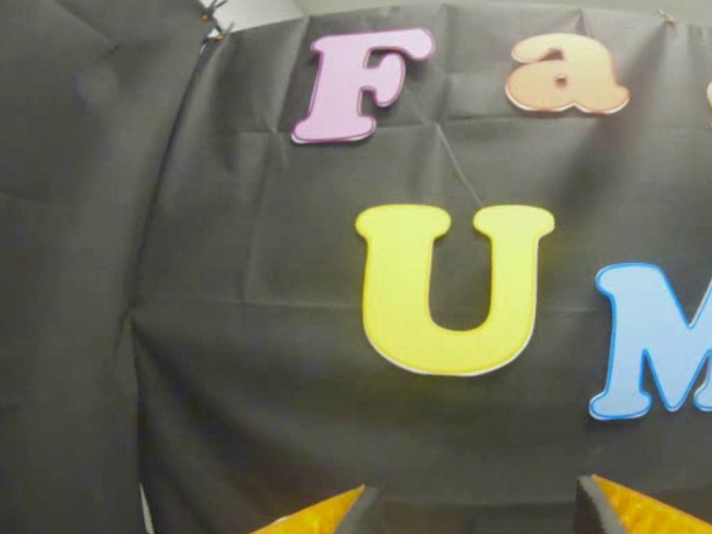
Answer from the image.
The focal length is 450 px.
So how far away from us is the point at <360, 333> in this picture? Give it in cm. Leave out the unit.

75.0

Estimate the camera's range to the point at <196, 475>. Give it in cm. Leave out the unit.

80.2

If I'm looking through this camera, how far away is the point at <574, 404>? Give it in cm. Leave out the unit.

62.6

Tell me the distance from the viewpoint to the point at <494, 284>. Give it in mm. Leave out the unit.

702

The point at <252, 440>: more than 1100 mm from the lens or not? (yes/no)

No.

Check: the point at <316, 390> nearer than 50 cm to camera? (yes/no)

No.

